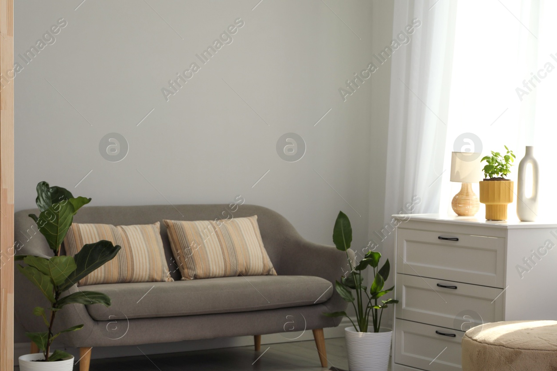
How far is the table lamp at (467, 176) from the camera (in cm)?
410.2
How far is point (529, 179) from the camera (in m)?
3.762
